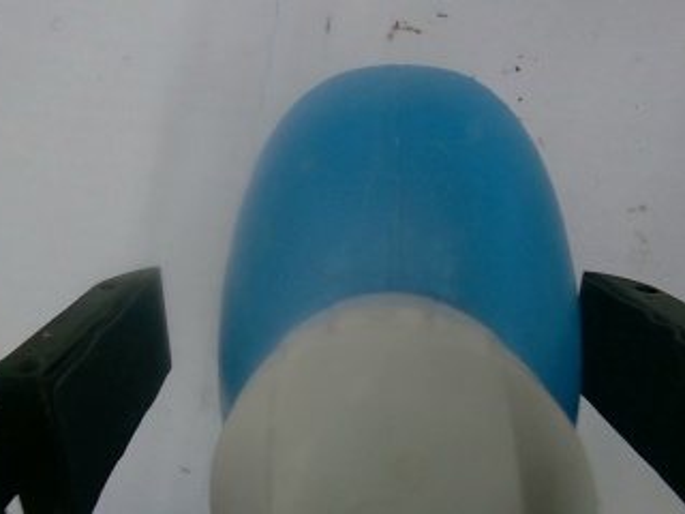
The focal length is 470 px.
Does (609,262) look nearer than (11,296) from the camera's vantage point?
Yes

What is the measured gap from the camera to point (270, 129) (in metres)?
0.222

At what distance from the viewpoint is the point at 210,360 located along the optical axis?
238mm

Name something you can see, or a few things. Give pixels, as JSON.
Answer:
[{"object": "bottle", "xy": [401, 193]}, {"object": "white cap", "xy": [401, 429]}]

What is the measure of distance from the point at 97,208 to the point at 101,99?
5.5 cm

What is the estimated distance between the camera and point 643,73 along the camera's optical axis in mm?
206

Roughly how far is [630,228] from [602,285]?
148 millimetres

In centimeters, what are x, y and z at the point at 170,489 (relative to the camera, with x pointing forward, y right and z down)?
(24.9, -9.5, 12.7)

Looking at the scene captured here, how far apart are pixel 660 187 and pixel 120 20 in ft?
0.866

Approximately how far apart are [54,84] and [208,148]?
0.290 ft

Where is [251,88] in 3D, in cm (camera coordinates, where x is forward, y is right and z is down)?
(22.1, -4.4, -8.1)

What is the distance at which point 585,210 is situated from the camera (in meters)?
0.214

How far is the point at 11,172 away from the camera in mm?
236

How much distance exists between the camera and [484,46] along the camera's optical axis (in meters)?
0.210

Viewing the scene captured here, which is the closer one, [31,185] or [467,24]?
[467,24]

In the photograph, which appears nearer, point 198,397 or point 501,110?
point 501,110

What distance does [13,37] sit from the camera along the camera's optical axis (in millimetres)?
228

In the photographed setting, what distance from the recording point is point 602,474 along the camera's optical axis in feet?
0.745
